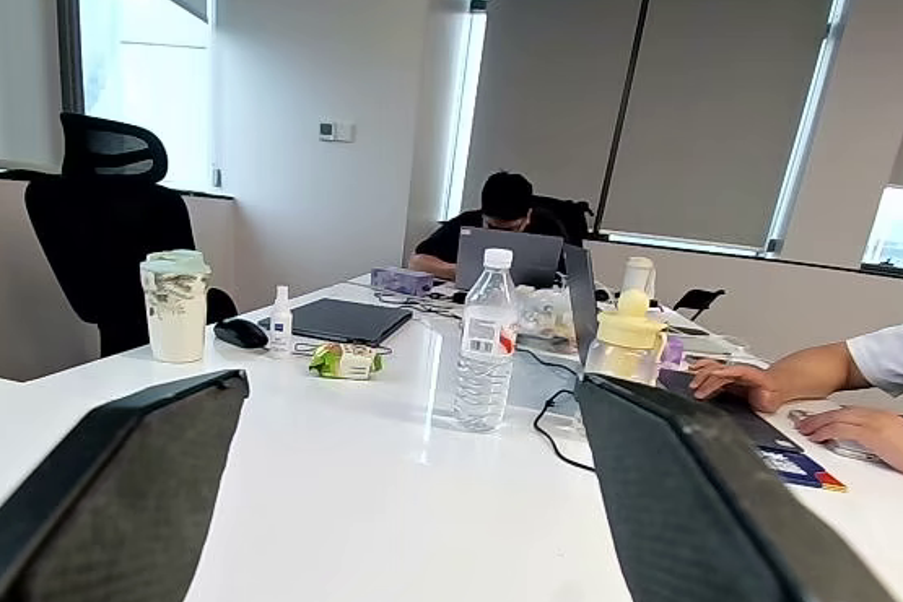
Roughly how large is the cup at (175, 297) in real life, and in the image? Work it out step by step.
Real size ≈ 15.9 cm
Edge pixels: (175, 251), (175, 362)
Size in pixels = 362 - 251 = 111 px
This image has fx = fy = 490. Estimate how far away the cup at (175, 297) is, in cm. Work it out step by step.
Distance from the camera = focal length * real size / size in pixels = 490 * 15.9 / 111 = 70.2 cm
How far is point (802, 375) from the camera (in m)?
0.840
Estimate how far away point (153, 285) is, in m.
0.671
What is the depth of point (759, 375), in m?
0.799
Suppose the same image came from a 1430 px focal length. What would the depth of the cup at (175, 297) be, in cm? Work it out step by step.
Distance from the camera = focal length * real size / size in pixels = 1430 * 15.9 / 111 = 204.8 cm
